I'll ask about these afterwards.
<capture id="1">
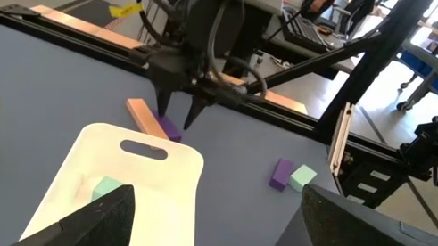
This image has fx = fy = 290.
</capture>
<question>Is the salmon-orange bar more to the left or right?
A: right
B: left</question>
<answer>B: left</answer>
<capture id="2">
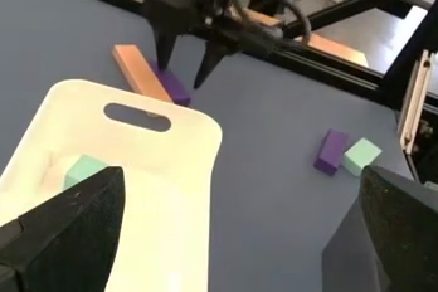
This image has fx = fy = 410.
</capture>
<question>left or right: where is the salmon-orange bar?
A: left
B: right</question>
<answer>A: left</answer>
